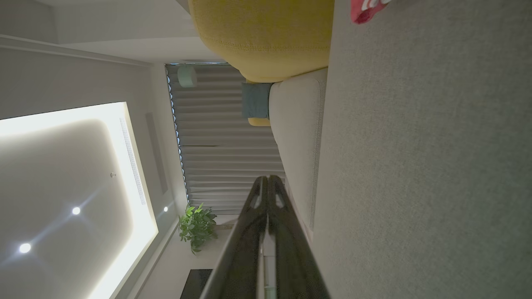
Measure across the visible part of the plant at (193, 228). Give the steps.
True span ≈ 56.4 cm
Edges: (181, 229), (213, 228)
Span in pixels = sqrt((213 - 181)^2 + (229 - 228)^2) = 32 px
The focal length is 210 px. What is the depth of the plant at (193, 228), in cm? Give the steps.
Depth = focal length * true span / span in pixels = 210 * 56.4 / 32 = 370.1 cm
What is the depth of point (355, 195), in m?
0.248
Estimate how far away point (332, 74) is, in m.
0.336
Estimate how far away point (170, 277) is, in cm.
298.5
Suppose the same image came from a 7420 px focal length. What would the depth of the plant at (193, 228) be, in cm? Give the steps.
Depth = focal length * true span / span in pixels = 7420 * 56.4 / 32 = 13077.8 cm
